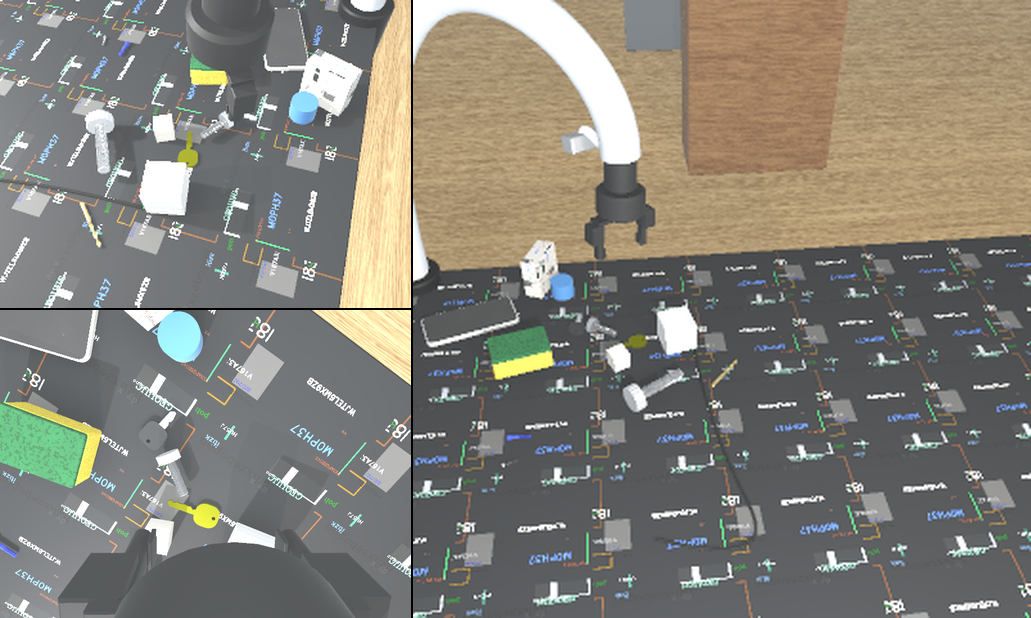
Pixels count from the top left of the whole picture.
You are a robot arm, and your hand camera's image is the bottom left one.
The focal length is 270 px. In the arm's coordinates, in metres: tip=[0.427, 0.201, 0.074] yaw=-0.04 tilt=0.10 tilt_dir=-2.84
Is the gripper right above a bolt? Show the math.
Bolt: at (173, 469)
Going straight down, the gripper lands at: (220, 471)
Error right in the picture ≈ -0.046 m
Error up in the picture ≈ 0.005 m
Picture right, in the arm's axes = (cos(yaw), sin(yaw)) = (cos(-0.04), sin(-0.04)) = (0.999, -0.040)
Picture up, in the arm's axes = (-sin(yaw), cos(yaw)) = (0.040, 0.999)
Move = error right × picture right + error up × picture up = -0.046 × (0.999, -0.040) + 0.005 × (0.040, 0.999) = (-0.046, 0.007) m
New position = tip + move = (0.427, 0.201) + (-0.046, 0.007) = (0.381, 0.208) m
Length of the move = √((-0.046)² + 0.007²) = 0.047 m
Lined up (within 0.02 m)? 0.047 ≥ 0.02, so no
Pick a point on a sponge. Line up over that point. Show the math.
Sponge: at (47, 443)
Going straight down, the gripper lands at: (220, 471)
Error right in the picture ≈ -0.161 m
Error up in the picture ≈ 0.032 m
Picture right, in the arm's axes = (cos(yaw), sin(yaw)) = (cos(-0.04), sin(-0.04)) = (0.999, -0.040)
Picture up, in the arm's axes = (-sin(yaw), cos(yaw)) = (0.040, 0.999)
Move = error right × picture right + error up × picture up = -0.161 × (0.999, -0.040) + 0.032 × (0.040, 0.999) = (-0.160, 0.038) m
New position = tip + move = (0.427, 0.201) + (-0.160, 0.038) = (0.267, 0.239) m
Length of the move = √((-0.160)² + 0.038²) = 0.164 m
Lined up to begin with (within 0.02 m)? 0.164 ≥ 0.02, so no
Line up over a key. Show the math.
Key: at (199, 513)
Going straight down, the gripper lands at: (220, 471)
Error right in the picture ≈ -0.020 m
Error up in the picture ≈ -0.047 m
Picture right, in the arm's axes = (cos(yaw), sin(yaw)) = (cos(-0.04), sin(-0.04)) = (0.999, -0.040)
Picture up, in the arm's axes = (-sin(yaw), cos(yaw)) = (0.040, 0.999)
Move = error right × picture right + error up × picture up = -0.020 × (0.999, -0.040) + (-0.047) × (0.040, 0.999) = (-0.022, -0.046) m
New position = tip + move = (0.427, 0.201) + (-0.022, -0.046) = (0.405, 0.155) m
Length of the move = √((-0.022)² + (-0.046)²) = 0.051 m
Lined up to begin with (within 0.02 m)? 0.051 ≥ 0.02, so no
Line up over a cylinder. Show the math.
Cylinder: at (180, 336)
Going straight down, the gripper lands at: (220, 471)
Error right in the picture ≈ -0.037 m
Error up in the picture ≈ 0.126 m
Picture right, in the arm's axes = (cos(yaw), sin(yaw)) = (cos(-0.04), sin(-0.04)) = (0.999, -0.040)
Picture up, in the arm's axes = (-sin(yaw), cos(yaw)) = (0.040, 0.999)
Move = error right × picture right + error up × picture up = -0.037 × (0.999, -0.040) + 0.126 × (0.040, 0.999) = (-0.032, 0.127) m
New position = tip + move = (0.427, 0.201) + (-0.032, 0.127) = (0.395, 0.328) m
Length of the move = √((-0.032)² + 0.127²) = 0.131 m
Lined up to begin with (within 0.02 m)? 0.131 ≥ 0.02, so no
